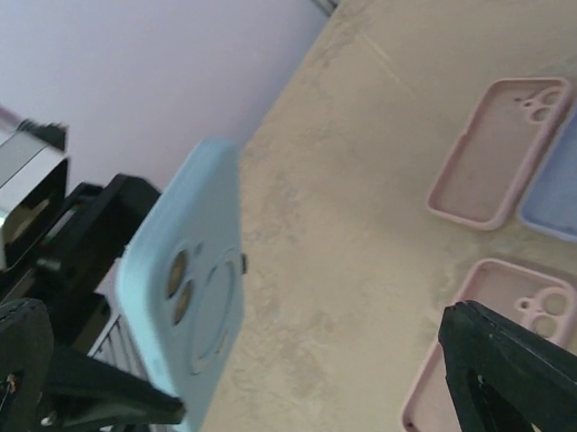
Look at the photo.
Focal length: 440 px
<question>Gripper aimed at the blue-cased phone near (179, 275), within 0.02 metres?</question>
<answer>No</answer>
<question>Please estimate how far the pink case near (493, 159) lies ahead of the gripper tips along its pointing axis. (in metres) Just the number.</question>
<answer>0.293</answer>
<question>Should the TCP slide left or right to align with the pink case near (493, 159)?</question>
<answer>right</answer>
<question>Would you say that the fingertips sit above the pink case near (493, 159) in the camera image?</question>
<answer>No</answer>
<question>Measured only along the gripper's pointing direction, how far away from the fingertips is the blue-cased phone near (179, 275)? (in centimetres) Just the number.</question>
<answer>4.4</answer>
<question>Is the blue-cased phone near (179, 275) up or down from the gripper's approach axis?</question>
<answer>down</answer>
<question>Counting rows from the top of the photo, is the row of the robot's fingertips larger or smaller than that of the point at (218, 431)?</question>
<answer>Smaller</answer>
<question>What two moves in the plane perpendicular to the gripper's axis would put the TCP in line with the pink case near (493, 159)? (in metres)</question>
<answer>right by 0.225 and down by 0.091</answer>
